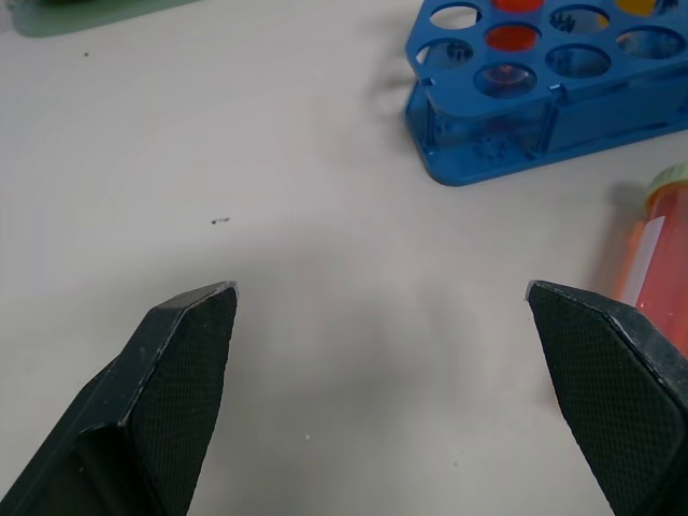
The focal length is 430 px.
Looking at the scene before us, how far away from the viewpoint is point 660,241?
0.523 feet

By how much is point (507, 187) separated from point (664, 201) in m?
0.065

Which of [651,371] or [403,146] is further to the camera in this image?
[403,146]

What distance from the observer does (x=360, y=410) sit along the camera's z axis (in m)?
0.153

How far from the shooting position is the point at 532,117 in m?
0.213

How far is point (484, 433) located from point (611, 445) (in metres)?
0.078

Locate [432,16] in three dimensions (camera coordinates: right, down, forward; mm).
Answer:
(55, -151, 262)

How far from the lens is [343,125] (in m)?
0.253

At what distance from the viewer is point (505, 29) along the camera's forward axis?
220mm

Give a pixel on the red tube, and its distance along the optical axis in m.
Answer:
(645, 259), 0.161 m

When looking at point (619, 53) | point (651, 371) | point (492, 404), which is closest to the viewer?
point (651, 371)

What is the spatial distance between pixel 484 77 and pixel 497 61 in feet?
0.034

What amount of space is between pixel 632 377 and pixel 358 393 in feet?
0.339

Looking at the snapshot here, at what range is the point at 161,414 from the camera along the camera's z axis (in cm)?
6.4

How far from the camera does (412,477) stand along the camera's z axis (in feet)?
0.456

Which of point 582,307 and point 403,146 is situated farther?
point 403,146

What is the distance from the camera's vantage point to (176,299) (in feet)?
0.276

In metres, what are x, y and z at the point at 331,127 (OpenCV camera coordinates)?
(-0.007, -0.079, 0.253)
